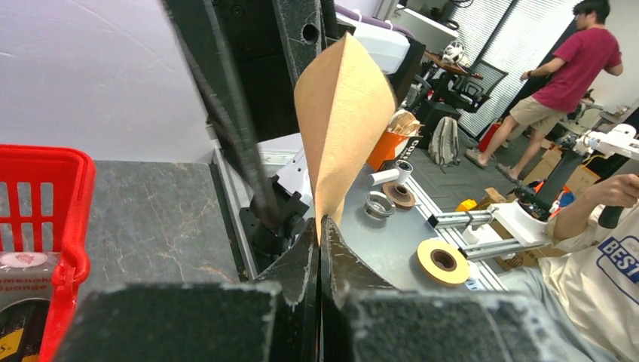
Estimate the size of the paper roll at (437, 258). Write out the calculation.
True size ≈ 11.8 cm
Edges: (420, 243), (464, 280)
Size in the image = √((464 − 420)² + (280 − 243)²) = 57 px
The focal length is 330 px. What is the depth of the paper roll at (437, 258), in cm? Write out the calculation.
Distance = focal length × true size / size in the image = 330 × 11.8 / 57 = 68.3 cm
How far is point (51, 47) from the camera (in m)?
0.53
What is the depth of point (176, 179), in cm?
66.4
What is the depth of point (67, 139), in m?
0.63
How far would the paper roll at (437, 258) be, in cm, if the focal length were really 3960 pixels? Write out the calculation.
Distance = focal length × true size / size in the image = 3960 × 11.8 / 57 = 819.8 cm
